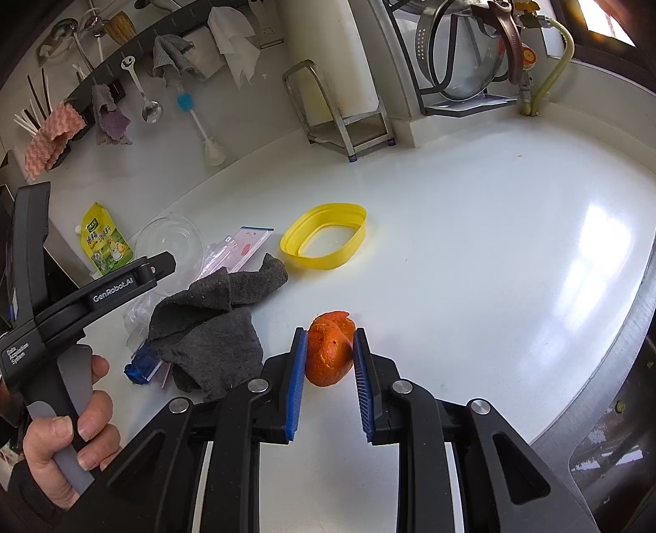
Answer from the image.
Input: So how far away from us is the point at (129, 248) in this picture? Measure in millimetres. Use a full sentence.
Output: In camera coordinates, the point at (129, 248) has a depth of 477 mm.
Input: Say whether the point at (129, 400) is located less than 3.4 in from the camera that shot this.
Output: No.
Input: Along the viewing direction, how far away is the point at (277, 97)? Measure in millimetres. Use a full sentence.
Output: The z-distance from the camera to the point at (277, 97) is 448 mm.
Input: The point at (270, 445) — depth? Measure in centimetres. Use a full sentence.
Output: The point at (270, 445) has a depth from the camera of 11.9 cm.
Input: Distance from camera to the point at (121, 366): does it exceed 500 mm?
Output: No.
